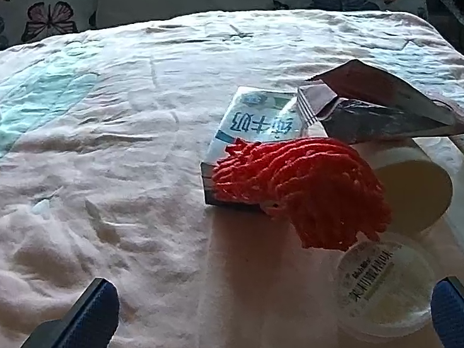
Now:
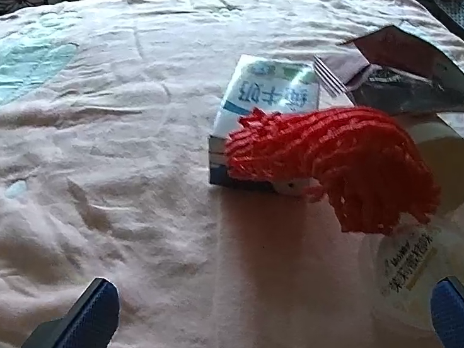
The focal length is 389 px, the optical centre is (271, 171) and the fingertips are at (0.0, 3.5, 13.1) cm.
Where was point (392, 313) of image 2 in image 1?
[349, 321]
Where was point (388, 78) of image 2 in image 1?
[360, 106]
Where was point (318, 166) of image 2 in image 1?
[279, 191]
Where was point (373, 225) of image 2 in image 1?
[332, 242]
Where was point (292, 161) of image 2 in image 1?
[262, 185]
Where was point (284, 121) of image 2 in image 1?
[259, 151]
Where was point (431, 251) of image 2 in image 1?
[389, 266]
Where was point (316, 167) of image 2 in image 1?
[278, 191]
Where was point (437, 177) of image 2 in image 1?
[389, 199]
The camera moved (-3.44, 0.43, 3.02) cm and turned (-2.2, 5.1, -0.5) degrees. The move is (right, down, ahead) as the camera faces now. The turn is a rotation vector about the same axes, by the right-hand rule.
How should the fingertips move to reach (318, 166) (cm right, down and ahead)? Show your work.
Same point in image 1: (279, 191)
Lens distortion: small
Corrected for the turn = (279, 191) rotated by (2.2, -5.1, 0.5) degrees = (244, 176)
Shift in x = 244 - 318 = -74 px
Pixels from centre = 244 - 271 = -27 px
Depth = (focal length * move right - pixels from centre * move ahead) / shift = (389 * (-3.44) - (-27) * 3.02) / (-74) = (-1338.16 - (-81.54)) / (-74) = -1256.62 / (-74) = 17.0 cm
Right of the camera = (x - centre x) * depth / focal length = (318 - 271) * 17.0 / 389 = 2.1 cm
Down from the camera = (y - centre y) * depth / focal length = (166 - 171) * 17.0 / 389 = -0.2 cm
Offset = (right, down, depth) - fingertips = (2.1, -0.2, 17.0) - (0.0, 3.5, 13.1) = (2.1, -3.7, 3.9) cm
Between the fingers? no
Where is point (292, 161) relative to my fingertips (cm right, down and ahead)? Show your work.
Same point in image 1: (262, 185)
Lens distortion: small
Corrected for the turn = (262, 185) rotated by (2.2, -5.1, 0.5) degrees = (227, 170)
Shift in x = 227 - 292 = -65 px
Pixels from centre = 227 - 271 = -44 px
Depth = (focal length * move right - pixels from centre * move ahead) / shift = (389 * (-3.44) - (-44) * 3.02) / (-65) = (-1338.16 - (-132.88)) / (-65) = -1205.28 / (-65) = 18.5 cm
Right of the camera = (x - centre x) * depth / focal length = (292 - 271) * 18.5 / 389 = 1.0 cm
Down from the camera = (y - centre y) * depth / focal length = (161 - 171) * 18.5 / 389 = -0.5 cm
Offset = (right, down, depth) - fingertips = (1.0, -0.5, 18.5) - (0.0, 3.5, 13.1) = (1.0, -4.0, 5.4) cm
Between the fingers? no
